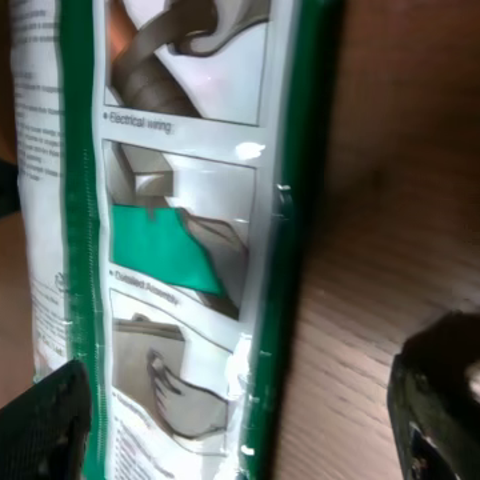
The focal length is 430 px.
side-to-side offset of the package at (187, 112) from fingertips left: 12 millimeters
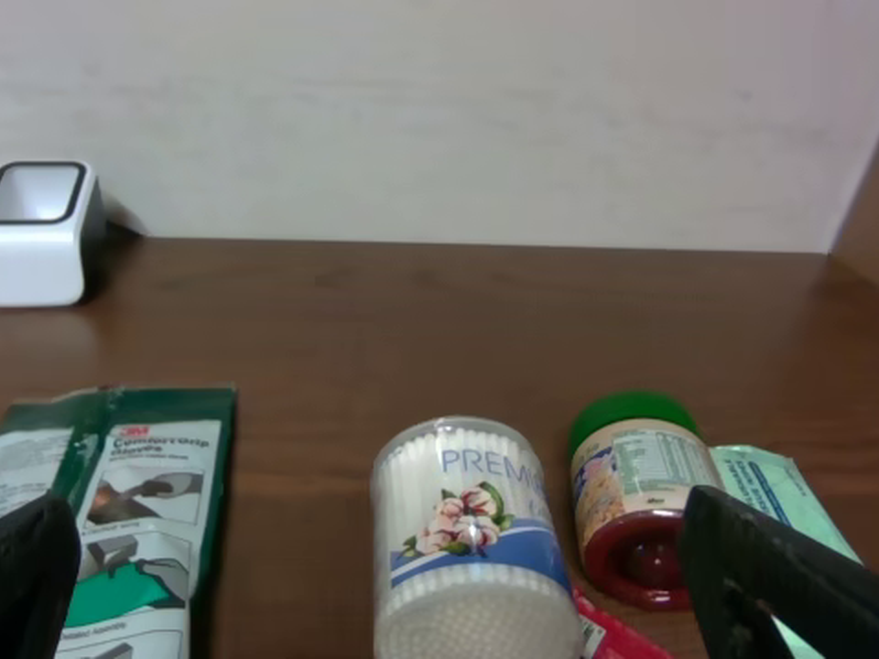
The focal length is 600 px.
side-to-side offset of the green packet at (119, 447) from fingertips left: 136 millimeters
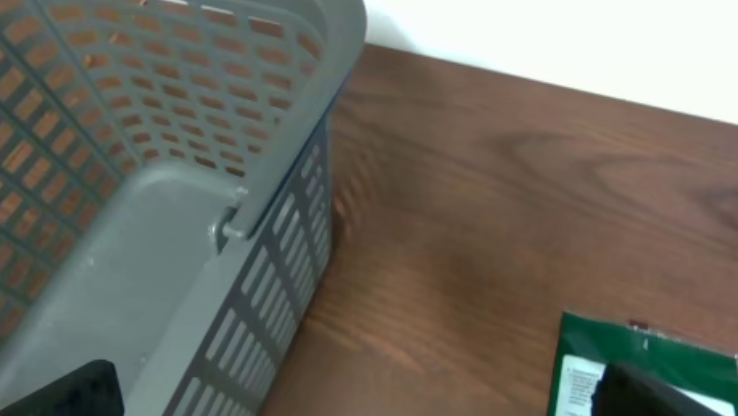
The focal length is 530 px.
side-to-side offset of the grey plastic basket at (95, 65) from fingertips left: 216 millimeters
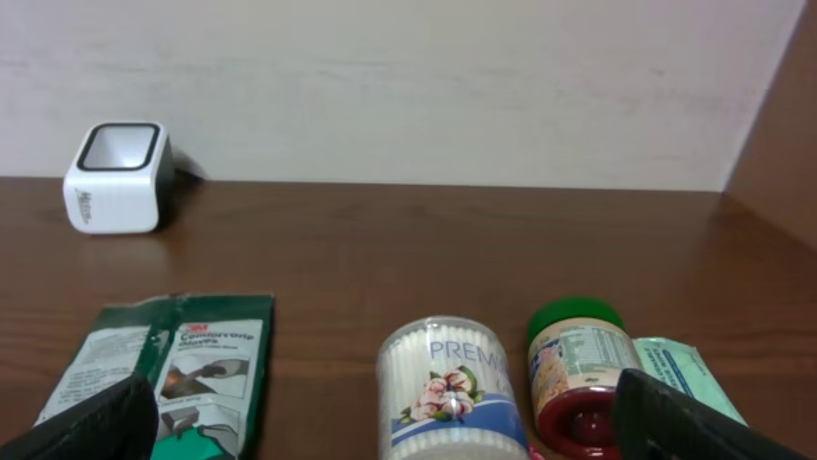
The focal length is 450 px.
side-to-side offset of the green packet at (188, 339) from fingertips left: 135 millimeters
